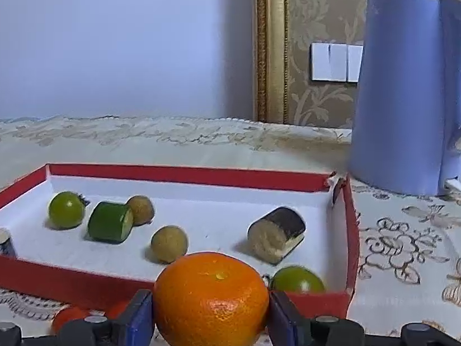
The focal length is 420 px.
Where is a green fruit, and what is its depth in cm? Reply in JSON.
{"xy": [294, 279], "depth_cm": 24.1}
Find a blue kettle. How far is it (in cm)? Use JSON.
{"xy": [415, 125], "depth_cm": 40.6}
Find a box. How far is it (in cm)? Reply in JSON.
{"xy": [186, 191], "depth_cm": 41.9}
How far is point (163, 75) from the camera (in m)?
1.053
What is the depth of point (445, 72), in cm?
38.1
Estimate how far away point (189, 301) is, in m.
0.124
